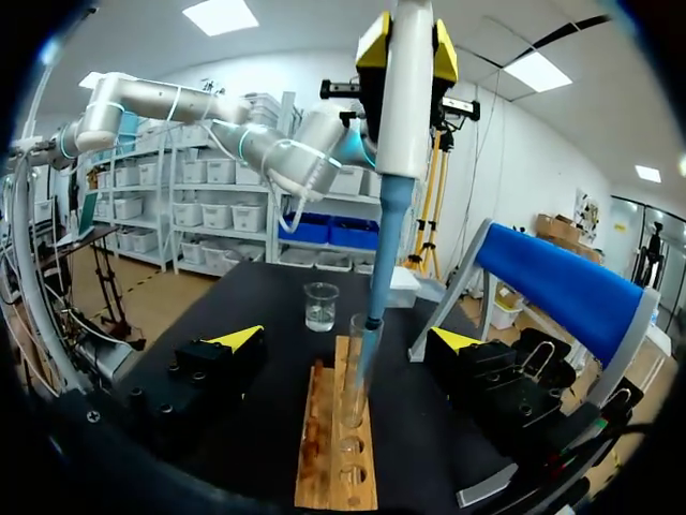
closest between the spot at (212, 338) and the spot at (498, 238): the spot at (498, 238)
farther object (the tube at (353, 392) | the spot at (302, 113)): the spot at (302, 113)
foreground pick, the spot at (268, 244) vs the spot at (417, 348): the spot at (417, 348)
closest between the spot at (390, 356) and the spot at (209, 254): the spot at (390, 356)
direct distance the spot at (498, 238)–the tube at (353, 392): 27.3 cm
